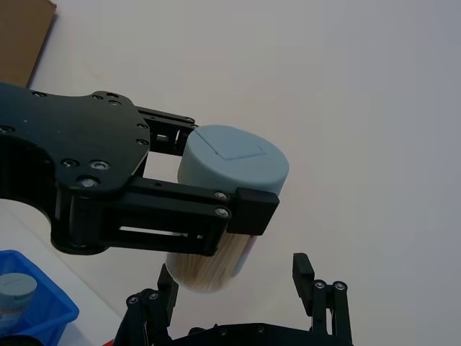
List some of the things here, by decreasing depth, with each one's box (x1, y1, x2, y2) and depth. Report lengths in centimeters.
brown cardboard box: [0, 0, 56, 86]; 66.8 cm
blue plastic bin: [0, 250, 79, 346]; 40.9 cm

